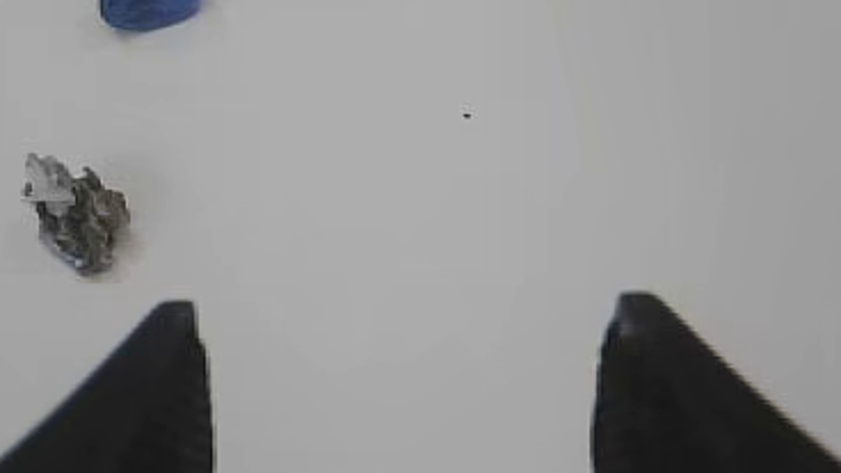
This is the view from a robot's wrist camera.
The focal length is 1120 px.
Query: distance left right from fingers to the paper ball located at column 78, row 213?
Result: About 10.1 centimeters to the left, I think.
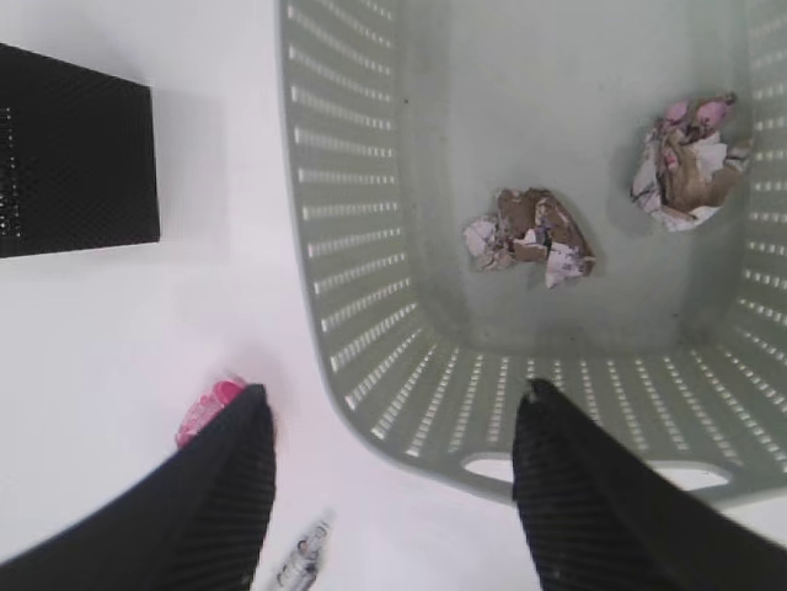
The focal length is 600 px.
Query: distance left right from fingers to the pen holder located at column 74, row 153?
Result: About 11.9 centimeters to the left, I think.
